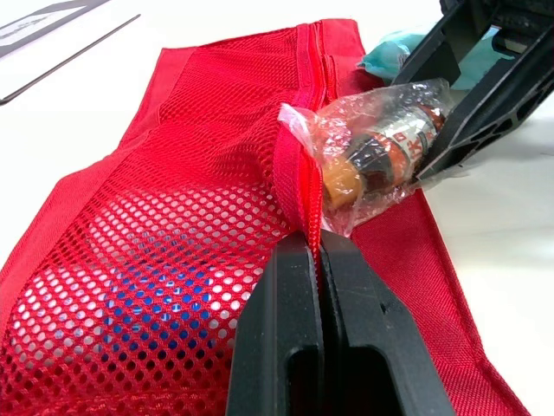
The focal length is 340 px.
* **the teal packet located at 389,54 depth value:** 7.2 inches
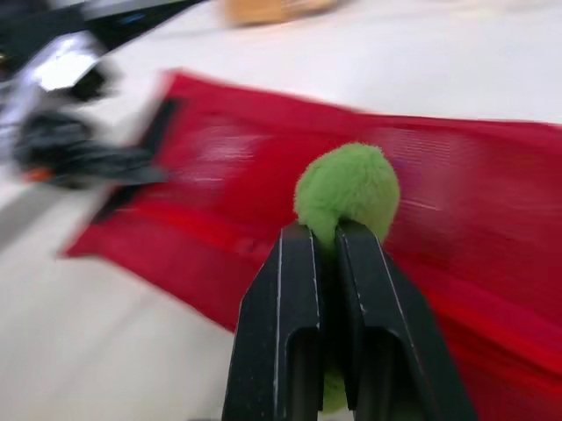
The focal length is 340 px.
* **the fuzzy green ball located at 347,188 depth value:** 3.4 inches
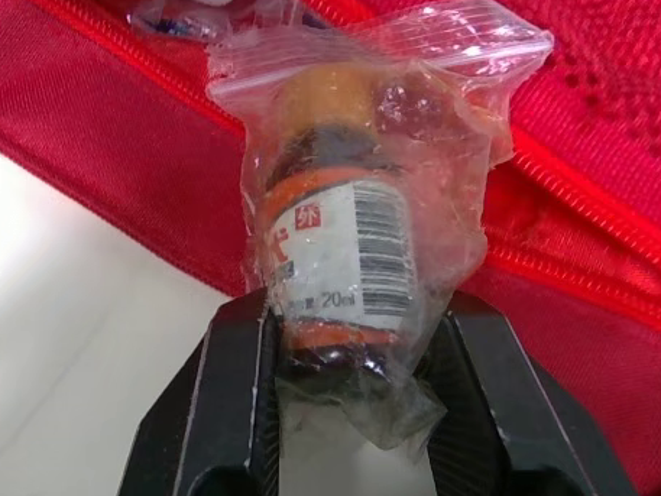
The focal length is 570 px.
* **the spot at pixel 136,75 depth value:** 4.7 inches
